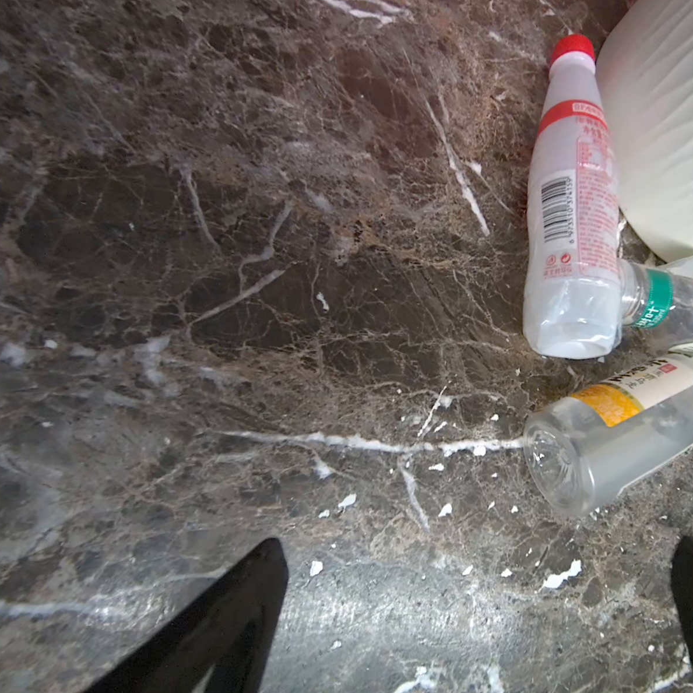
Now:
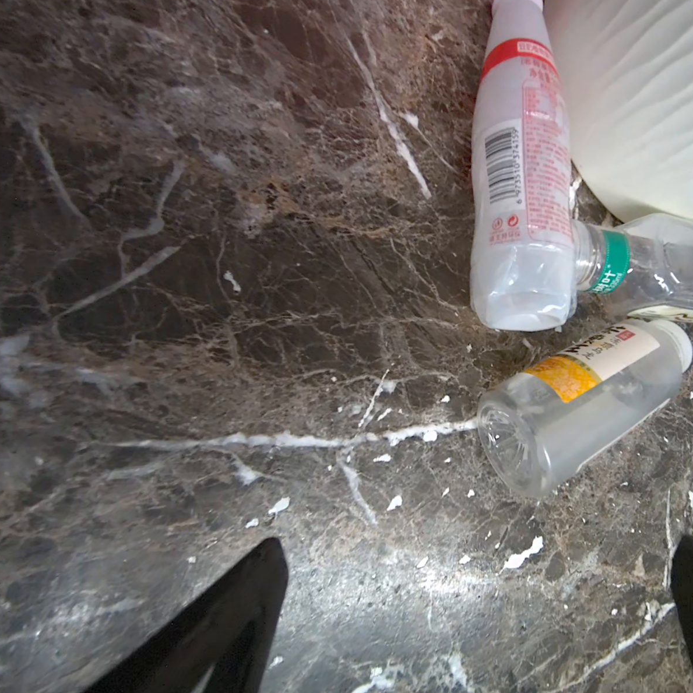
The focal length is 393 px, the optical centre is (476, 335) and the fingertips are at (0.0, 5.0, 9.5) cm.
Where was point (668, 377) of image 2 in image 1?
out of view
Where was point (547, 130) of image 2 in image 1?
[598, 179]
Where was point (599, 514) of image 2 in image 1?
[637, 545]
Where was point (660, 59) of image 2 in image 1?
out of view
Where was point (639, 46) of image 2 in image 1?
[685, 105]
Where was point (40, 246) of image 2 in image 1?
[184, 266]
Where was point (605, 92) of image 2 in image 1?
[652, 144]
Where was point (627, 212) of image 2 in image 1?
[670, 253]
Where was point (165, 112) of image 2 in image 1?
[282, 161]
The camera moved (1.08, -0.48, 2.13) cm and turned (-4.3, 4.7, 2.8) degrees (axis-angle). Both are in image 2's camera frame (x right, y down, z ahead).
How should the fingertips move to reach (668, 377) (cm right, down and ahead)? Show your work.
In image 1: out of view, so can't triangulate
Depth by eye ≈ 23.4 cm
Right of the camera = (x − centre x) × depth ÷ focal length = (668 − 476) × 23.4 ÷ 393 = 11.4 cm
Down from the camera = (y − centre y) × depth ÷ focal length = (377 − 335) × 23.4 ÷ 393 = 2.5 cm
Offset = (right, down, depth) − fingertips = (11.4, 2.5, 23.4) − (0.0, 5.0, 9.5) = (11.4, -2.5, 13.9) cm
Between the fingers? no
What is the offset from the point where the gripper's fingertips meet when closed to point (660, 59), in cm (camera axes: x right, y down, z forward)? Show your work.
In image 1: out of view, so can't triangulate
Depth by eye ≈ 20.5 cm
Right of the camera ≈ 9.6 cm
Down from the camera ≈ -13.5 cm
Offset = (right, down, depth) − fingertips = (9.6, -13.5, 20.5) − (0.0, 5.0, 9.5) = (9.6, -18.5, 11.0) cm
Between the fingers? no
